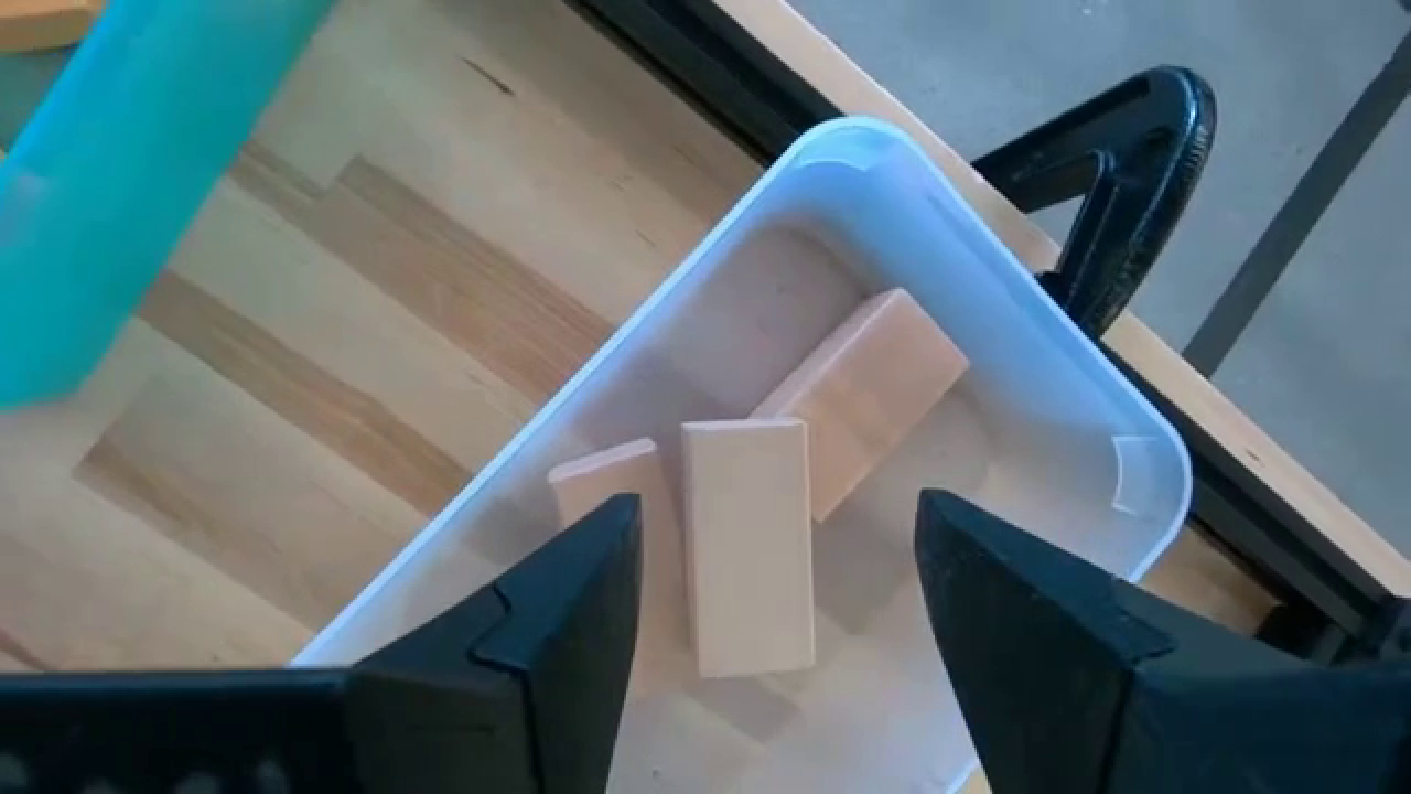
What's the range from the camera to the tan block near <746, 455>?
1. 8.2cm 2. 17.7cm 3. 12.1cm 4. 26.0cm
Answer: 2
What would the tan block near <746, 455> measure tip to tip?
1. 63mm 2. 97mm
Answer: 1
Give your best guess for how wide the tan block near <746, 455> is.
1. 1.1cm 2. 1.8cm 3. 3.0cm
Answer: 3
